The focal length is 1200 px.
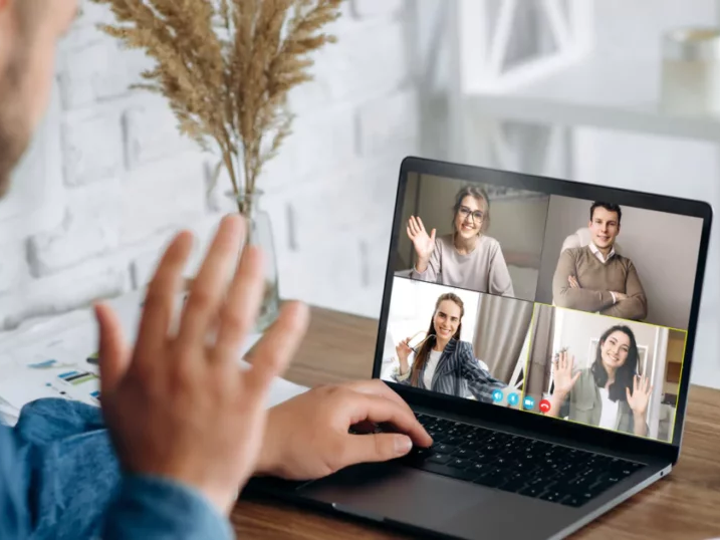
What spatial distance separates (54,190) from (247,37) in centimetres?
32

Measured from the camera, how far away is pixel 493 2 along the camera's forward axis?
240 cm

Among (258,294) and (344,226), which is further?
(344,226)

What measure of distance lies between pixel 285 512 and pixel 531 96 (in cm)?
133

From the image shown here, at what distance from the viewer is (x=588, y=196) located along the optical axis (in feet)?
3.60

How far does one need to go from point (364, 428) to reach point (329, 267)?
967 mm

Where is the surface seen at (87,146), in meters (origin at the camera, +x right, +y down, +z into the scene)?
(-0.35, -0.16, 1.53)

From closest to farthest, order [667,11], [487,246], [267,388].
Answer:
1. [267,388]
2. [487,246]
3. [667,11]

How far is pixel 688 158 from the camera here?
8.97 feet

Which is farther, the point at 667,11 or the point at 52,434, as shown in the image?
the point at 667,11

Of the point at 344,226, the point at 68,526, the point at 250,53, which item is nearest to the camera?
the point at 68,526

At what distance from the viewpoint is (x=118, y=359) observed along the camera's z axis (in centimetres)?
69

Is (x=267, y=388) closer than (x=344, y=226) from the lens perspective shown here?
Yes

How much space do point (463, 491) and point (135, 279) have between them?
0.78 metres

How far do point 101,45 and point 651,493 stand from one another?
2.95 ft

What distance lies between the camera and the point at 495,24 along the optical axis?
234 centimetres

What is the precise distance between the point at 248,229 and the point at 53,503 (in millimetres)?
563

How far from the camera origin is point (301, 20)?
4.60ft

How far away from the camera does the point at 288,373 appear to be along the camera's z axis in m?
1.33

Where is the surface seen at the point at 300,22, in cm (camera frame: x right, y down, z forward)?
(-7, -29, 140)

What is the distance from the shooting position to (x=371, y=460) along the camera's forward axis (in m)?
1.05

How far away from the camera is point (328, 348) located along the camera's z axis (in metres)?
1.40

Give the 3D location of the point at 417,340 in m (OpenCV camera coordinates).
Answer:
(0.06, 0.07, 1.18)
